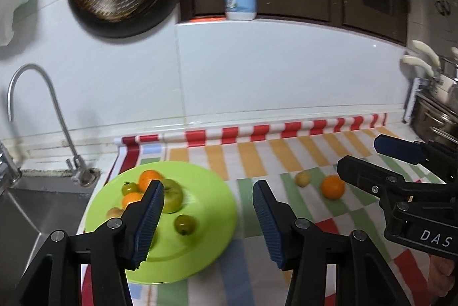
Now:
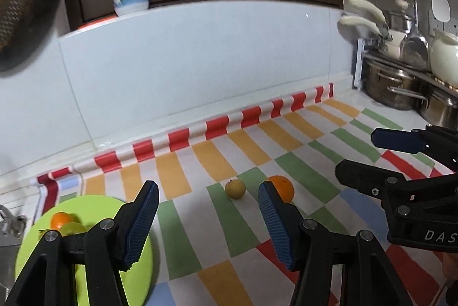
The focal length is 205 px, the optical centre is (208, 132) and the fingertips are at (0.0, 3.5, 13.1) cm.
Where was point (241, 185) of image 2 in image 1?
[307, 177]
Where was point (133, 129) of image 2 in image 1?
[224, 116]
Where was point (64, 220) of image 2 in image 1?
[156, 177]
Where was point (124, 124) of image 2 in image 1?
[217, 109]
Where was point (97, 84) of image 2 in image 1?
[203, 71]
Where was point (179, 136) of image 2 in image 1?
[261, 129]
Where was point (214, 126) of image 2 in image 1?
[290, 128]
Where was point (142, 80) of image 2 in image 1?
[241, 77]
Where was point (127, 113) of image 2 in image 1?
[222, 100]
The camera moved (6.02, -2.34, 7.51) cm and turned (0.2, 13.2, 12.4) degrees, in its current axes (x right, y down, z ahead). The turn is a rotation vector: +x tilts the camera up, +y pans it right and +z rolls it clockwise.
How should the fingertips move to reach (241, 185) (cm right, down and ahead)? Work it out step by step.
In image 1: (307, 177)
Lens distortion: large, but it mostly cancels out here
Corrected for the turn = (307, 177) rotated by (-0.2, -13.2, -12.4) degrees = (261, 158)
Disparity in y = 158 - 185 = -27 px
Pixels from centre = 158 - 132 = 26 px
Depth = (focal length * move down - pixels from centre * move ahead) / disparity = (205 * (-2.34) - 26 * 7.51) / (-27) = (-479.7 - 195.26) / (-27) = -674.96 / (-27) = 25.0 cm
Right of the camera ≈ 4.1 cm
Down from the camera ≈ 6.6 cm
From the fingertips = (right, down, depth) - fingertips = (4.1, 6.6, 25.0) - (0.0, 3.5, 13.1) = (4.1, 3.1, 11.9) cm
Between the fingers? no
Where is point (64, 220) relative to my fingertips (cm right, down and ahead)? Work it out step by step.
In image 1: (156, 177)
Lens distortion: too large to triangulate
Depth ≈ 19.9 cm
Right of the camera ≈ -18.8 cm
Down from the camera ≈ 11.4 cm
From the fingertips = (right, down, depth) - fingertips = (-18.8, 11.4, 19.9) - (0.0, 3.5, 13.1) = (-18.8, 7.9, 6.8) cm
Between the fingers? no
